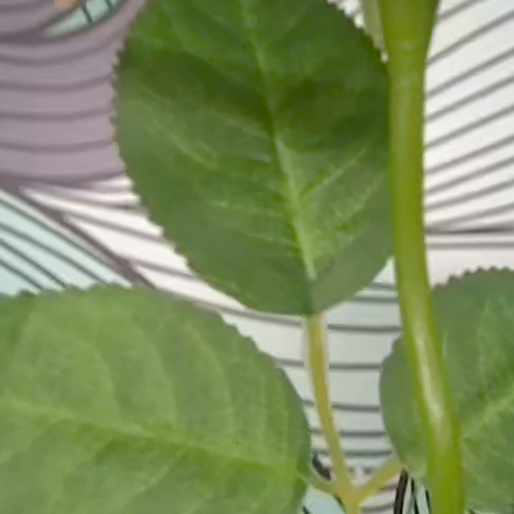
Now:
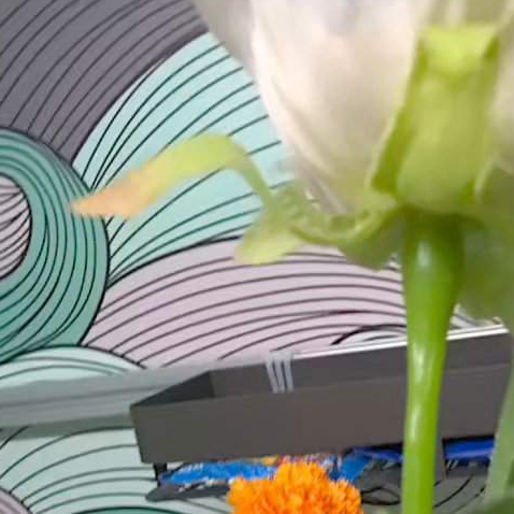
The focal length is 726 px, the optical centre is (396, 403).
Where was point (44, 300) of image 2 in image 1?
out of view
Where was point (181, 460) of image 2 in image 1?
out of view
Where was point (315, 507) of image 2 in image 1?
out of view
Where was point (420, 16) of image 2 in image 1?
out of view
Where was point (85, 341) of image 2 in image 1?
out of view
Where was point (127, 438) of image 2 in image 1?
out of view
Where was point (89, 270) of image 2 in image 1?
out of view
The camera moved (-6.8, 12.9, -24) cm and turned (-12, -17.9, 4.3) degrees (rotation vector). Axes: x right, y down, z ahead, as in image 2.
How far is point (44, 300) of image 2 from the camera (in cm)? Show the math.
In image 1: out of view, so can't triangulate
Depth: about 64.8 cm
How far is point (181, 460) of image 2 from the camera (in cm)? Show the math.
In image 1: out of view, so can't triangulate
Depth: about 46.4 cm
